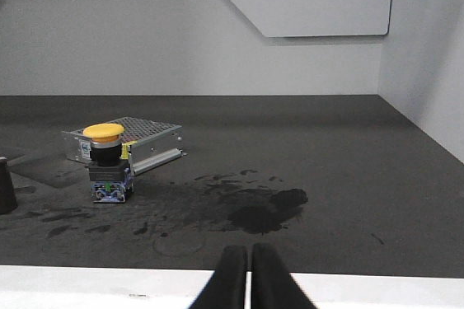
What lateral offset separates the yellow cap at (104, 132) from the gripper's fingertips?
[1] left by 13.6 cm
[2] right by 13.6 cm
1
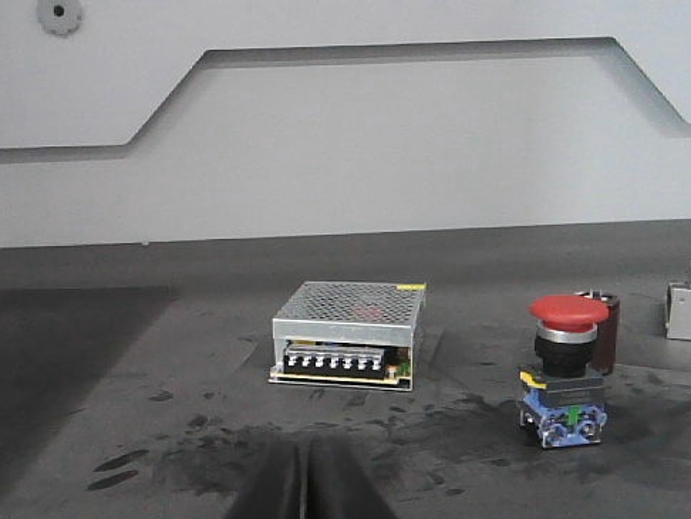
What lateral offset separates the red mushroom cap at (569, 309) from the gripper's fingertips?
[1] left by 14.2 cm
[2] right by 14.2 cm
2
